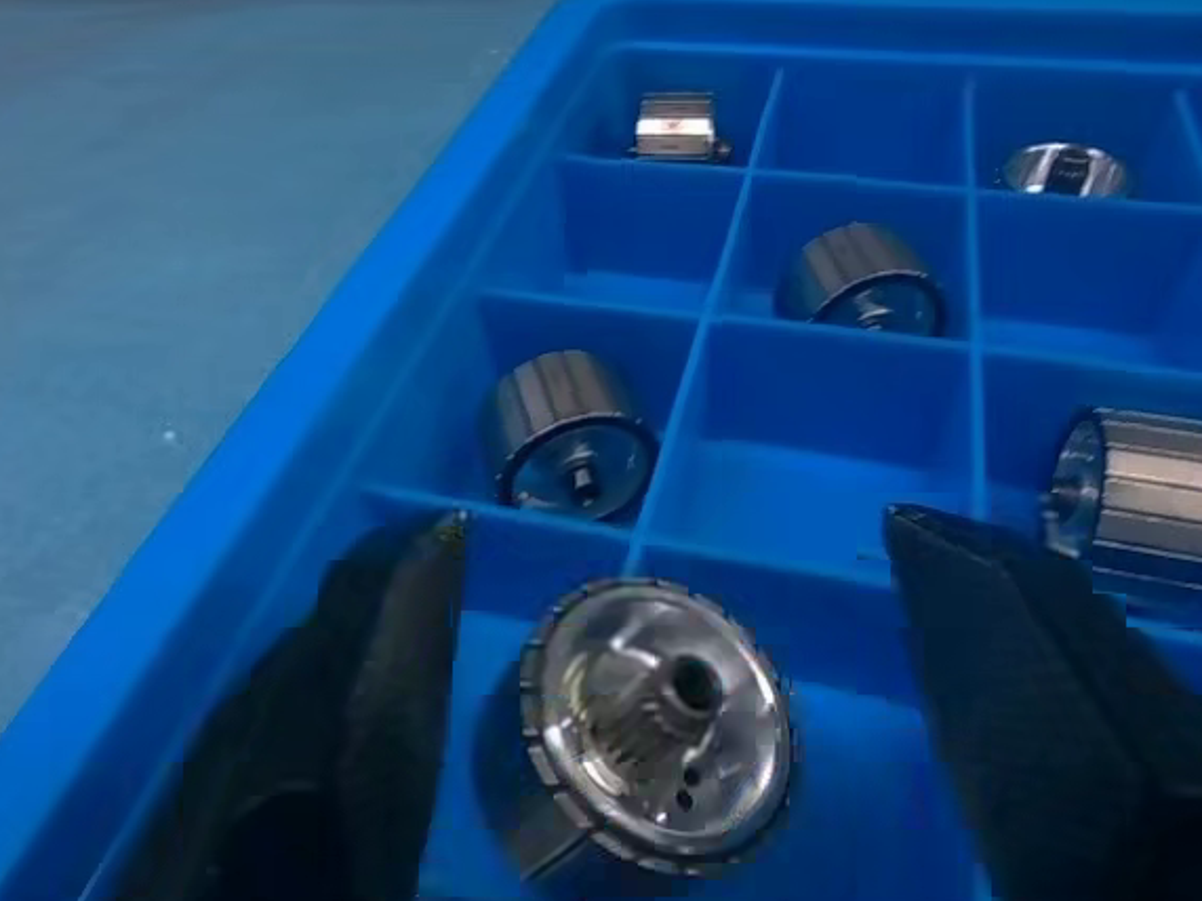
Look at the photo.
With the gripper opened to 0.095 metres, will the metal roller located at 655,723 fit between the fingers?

yes

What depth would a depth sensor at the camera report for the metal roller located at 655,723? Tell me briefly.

Estimated at 0.11 metres.

